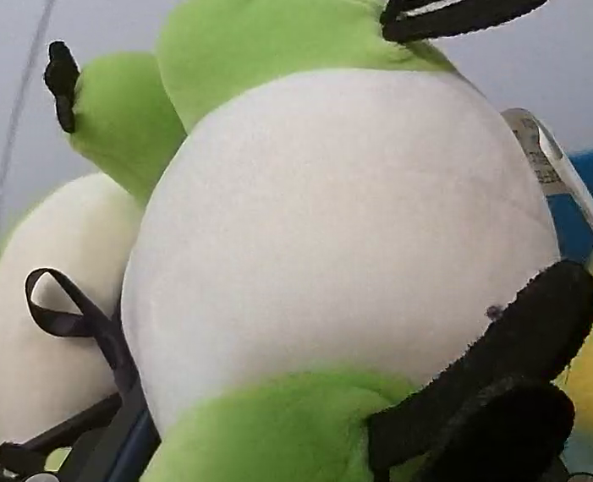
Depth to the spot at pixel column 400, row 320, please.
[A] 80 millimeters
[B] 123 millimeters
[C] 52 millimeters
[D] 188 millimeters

[A] 80 millimeters

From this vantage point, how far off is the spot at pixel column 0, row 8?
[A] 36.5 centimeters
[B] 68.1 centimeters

[B] 68.1 centimeters

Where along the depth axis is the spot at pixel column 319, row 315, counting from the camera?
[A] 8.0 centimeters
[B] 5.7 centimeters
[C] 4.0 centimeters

[A] 8.0 centimeters

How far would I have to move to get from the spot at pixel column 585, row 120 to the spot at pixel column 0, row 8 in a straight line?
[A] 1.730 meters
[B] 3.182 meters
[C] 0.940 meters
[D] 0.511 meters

[C] 0.940 meters

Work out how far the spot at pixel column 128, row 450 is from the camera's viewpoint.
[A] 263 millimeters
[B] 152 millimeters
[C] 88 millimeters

[C] 88 millimeters

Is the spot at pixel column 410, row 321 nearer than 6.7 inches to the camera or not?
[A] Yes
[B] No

[A] Yes

